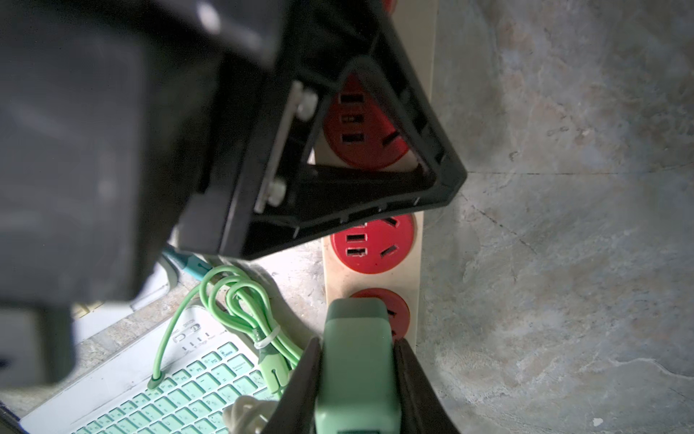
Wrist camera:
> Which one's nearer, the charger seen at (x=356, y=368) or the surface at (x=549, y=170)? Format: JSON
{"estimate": "charger seen at (x=356, y=368)"}
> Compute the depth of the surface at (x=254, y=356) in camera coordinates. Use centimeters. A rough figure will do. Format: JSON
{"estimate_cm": 17}
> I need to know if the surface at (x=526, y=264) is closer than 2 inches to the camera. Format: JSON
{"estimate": false}
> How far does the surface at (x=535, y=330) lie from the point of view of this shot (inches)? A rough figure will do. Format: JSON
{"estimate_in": 6}
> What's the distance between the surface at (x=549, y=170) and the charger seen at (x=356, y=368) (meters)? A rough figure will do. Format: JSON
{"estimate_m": 0.13}
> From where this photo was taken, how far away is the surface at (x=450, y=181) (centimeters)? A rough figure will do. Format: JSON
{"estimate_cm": 9}
